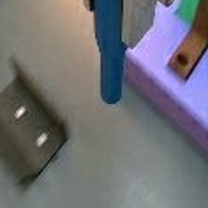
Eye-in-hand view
Question: distance from camera to the spot at (73,166)? Answer in a sentence.
Answer: The z-distance from the camera to the spot at (73,166) is 40.5 cm.

Question: please estimate depth for the spot at (43,85)
Answer in a sentence.
Answer: The spot at (43,85) appears at a camera distance of 45.3 cm.

Question: Depth to the spot at (159,155), please. Answer in a sentence.
Answer: From where the picture was taken, the spot at (159,155) is about 41.0 cm away.

Question: which one is more distant the spot at (32,138) or the spot at (43,39)
Answer in a sentence.
Answer: Of the spot at (32,138) and the spot at (43,39), the one farther from the camera is the spot at (43,39).

Question: How far from the camera would you say the spot at (200,150) is? Answer in a sentence.
Answer: The spot at (200,150) is at a depth of 41.3 cm.

